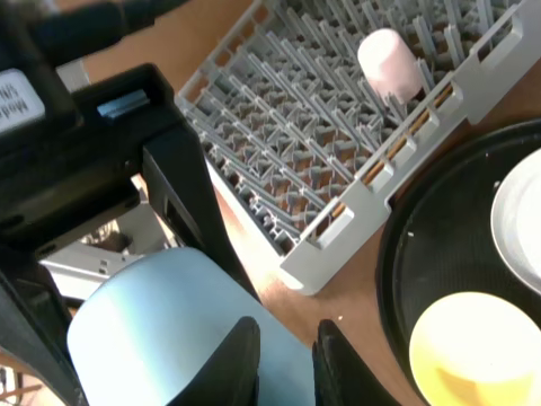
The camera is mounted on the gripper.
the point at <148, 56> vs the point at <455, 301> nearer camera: point at <455, 301>
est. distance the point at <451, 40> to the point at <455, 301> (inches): 12.4
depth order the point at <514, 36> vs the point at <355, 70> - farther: point at <355, 70>
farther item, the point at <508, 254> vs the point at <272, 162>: point at <272, 162>
